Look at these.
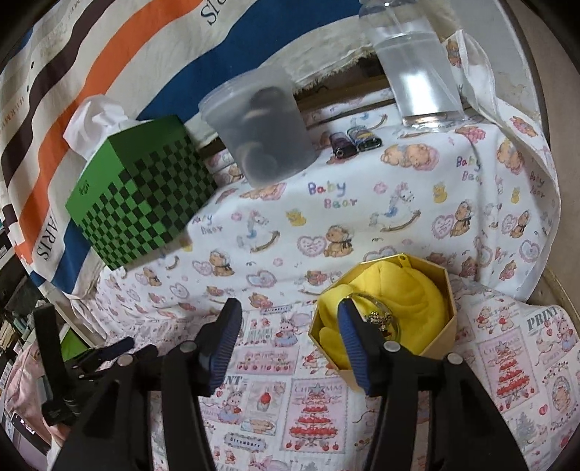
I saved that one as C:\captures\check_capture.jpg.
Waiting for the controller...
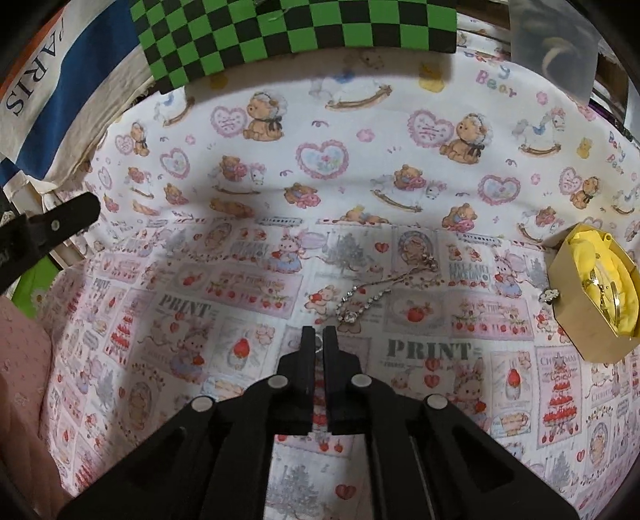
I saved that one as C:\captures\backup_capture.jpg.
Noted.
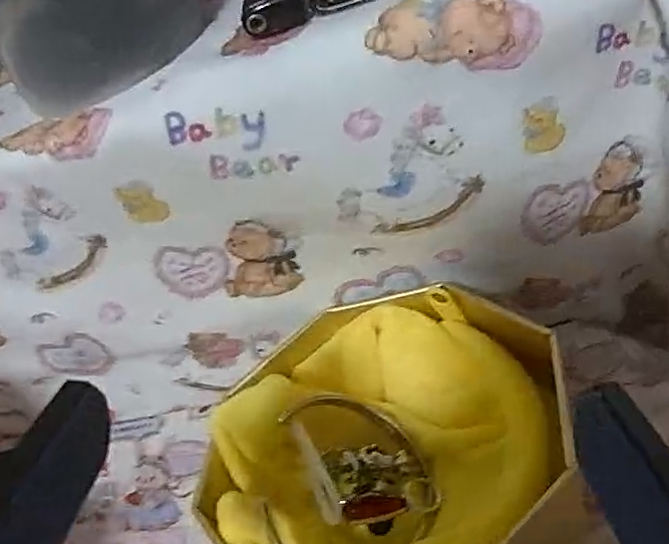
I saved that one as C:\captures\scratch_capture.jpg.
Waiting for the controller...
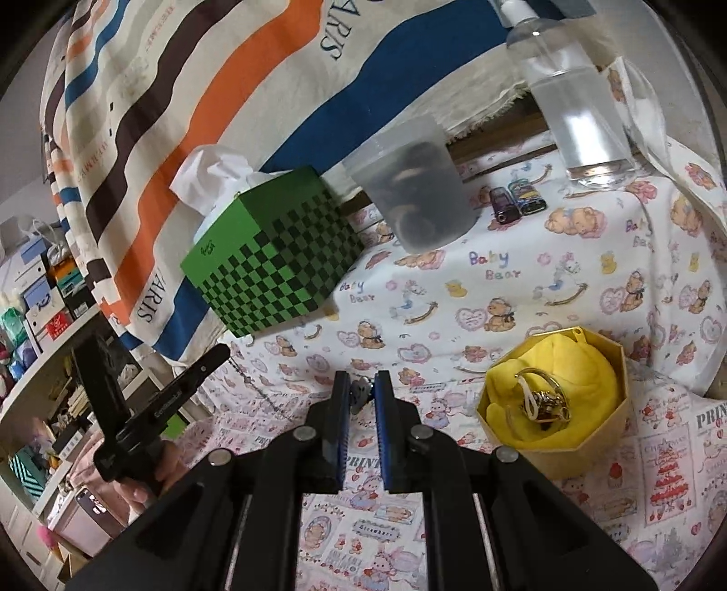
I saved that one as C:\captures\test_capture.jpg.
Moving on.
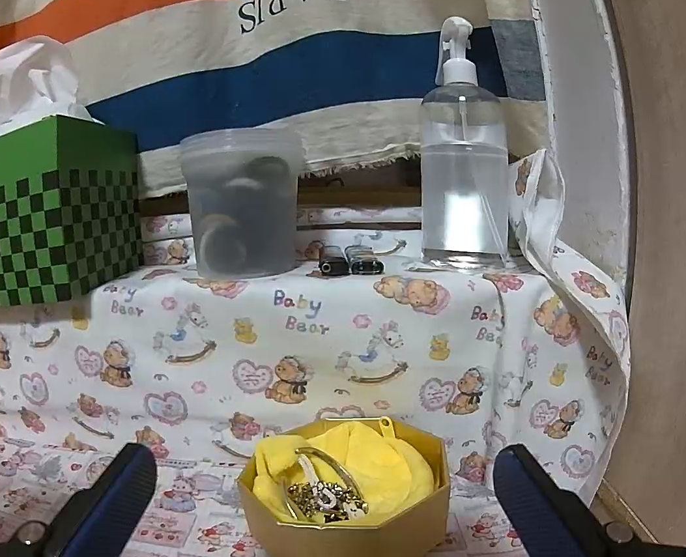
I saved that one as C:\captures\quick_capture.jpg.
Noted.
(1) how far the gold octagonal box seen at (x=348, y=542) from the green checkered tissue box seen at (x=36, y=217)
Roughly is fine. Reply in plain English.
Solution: Straight-line distance, the gold octagonal box seen at (x=348, y=542) to the green checkered tissue box seen at (x=36, y=217): 28 cm.
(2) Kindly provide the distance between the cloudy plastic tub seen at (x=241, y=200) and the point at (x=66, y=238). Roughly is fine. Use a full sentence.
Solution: A string stretched from the cloudy plastic tub seen at (x=241, y=200) to the point at (x=66, y=238) would measure 13 cm.
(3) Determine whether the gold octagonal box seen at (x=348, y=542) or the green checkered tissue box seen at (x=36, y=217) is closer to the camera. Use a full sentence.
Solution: Checking the gold octagonal box seen at (x=348, y=542) against the green checkered tissue box seen at (x=36, y=217), the one with less depth is the gold octagonal box.
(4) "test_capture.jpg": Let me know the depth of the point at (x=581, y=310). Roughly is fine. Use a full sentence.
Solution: The distance between the lens and the point at (x=581, y=310) is 17 cm.
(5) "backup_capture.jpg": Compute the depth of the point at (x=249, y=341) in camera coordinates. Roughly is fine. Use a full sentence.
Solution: Judging by eye, the point at (x=249, y=341) is 15 cm from the camera.
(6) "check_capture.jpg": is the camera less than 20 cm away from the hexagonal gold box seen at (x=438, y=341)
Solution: yes
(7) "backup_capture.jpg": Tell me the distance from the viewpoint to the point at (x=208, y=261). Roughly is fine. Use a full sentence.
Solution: The distance between the lens and the point at (x=208, y=261) is 20 cm.
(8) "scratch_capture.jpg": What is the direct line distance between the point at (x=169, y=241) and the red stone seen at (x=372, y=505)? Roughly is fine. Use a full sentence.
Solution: The distance of the point at (x=169, y=241) from the red stone seen at (x=372, y=505) is about 11 cm.
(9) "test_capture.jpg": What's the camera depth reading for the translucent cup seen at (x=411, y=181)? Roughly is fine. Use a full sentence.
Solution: From the lens, the translucent cup seen at (x=411, y=181) is about 20 cm away.
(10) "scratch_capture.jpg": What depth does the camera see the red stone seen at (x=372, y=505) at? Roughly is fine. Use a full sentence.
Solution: The depth of the red stone seen at (x=372, y=505) is 19 cm.
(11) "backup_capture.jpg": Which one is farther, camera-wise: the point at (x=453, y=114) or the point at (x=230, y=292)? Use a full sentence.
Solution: Of the point at (x=453, y=114) and the point at (x=230, y=292), the more remote from the camera is the point at (x=230, y=292).
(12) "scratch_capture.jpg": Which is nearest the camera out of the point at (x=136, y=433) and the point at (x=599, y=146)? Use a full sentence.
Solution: Out of the point at (x=136, y=433) and the point at (x=599, y=146), closest to the camera is the point at (x=599, y=146).
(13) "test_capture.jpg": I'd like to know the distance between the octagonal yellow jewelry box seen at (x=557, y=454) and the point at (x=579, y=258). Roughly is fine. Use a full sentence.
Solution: As the crow flies, the octagonal yellow jewelry box seen at (x=557, y=454) to the point at (x=579, y=258) is 13 cm.
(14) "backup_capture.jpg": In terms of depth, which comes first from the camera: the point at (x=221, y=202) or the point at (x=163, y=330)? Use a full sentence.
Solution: Of the point at (x=221, y=202) and the point at (x=163, y=330), the shallower in depth is the point at (x=163, y=330).
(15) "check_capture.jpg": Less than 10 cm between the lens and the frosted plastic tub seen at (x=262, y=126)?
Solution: no
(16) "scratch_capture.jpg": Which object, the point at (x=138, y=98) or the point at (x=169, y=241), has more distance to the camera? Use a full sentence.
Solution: Of the point at (x=138, y=98) and the point at (x=169, y=241), the more remote from the camera is the point at (x=169, y=241).
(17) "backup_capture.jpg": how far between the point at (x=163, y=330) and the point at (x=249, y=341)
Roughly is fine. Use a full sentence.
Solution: Between the point at (x=163, y=330) and the point at (x=249, y=341), the distance is 8 cm.
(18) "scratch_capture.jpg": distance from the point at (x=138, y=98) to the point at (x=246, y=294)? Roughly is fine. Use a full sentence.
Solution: Taking depth into account, the point at (x=138, y=98) and the point at (x=246, y=294) are 8 cm apart.
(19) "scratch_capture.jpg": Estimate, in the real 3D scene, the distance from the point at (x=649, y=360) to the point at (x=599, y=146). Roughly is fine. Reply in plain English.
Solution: Straight-line distance, the point at (x=649, y=360) to the point at (x=599, y=146): 9 cm.
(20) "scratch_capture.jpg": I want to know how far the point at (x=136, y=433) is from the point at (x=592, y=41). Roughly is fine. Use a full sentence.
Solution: From the point at (x=136, y=433) to the point at (x=592, y=41) it is 25 cm.
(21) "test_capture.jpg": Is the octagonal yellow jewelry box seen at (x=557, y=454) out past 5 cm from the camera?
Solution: yes
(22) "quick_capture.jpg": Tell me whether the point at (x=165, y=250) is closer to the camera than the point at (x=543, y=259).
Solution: no
